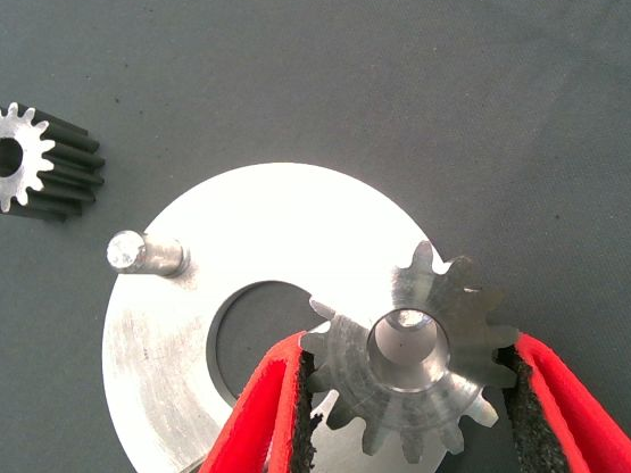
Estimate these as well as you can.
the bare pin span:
3 centimeters
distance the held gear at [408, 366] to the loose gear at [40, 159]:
16 centimeters
